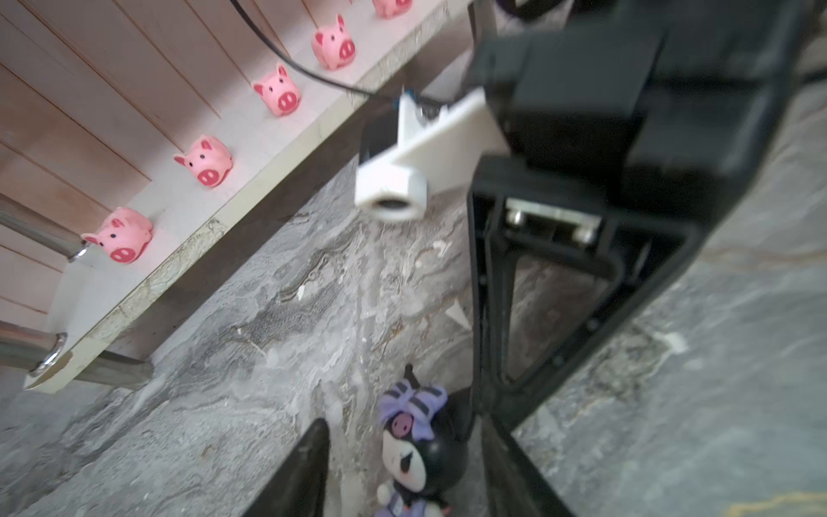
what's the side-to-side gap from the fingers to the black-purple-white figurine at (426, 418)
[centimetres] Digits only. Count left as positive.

-0.7

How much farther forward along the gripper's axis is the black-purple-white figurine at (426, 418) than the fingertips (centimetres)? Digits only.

0.9

